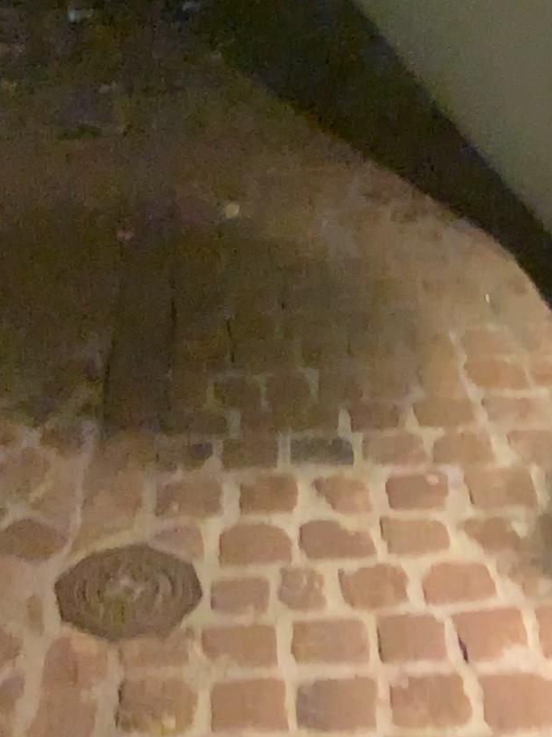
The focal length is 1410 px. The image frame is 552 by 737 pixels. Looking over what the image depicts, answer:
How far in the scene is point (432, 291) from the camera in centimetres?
264

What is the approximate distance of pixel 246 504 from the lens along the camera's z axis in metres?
2.10

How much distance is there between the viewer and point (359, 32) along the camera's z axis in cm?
392

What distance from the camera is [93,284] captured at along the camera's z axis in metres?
2.64

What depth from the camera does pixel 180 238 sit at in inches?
111

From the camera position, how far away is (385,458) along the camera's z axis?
7.22 ft

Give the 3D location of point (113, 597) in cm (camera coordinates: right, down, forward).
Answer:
(-22, 31, 192)

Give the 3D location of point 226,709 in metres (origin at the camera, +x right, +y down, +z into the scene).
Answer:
(-0.06, 0.42, 1.74)

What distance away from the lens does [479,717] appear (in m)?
1.73

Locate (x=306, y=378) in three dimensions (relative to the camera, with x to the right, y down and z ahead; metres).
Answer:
(0.05, 0.02, 2.39)

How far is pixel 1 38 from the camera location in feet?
12.3

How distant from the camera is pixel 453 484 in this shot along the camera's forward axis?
7.03 ft
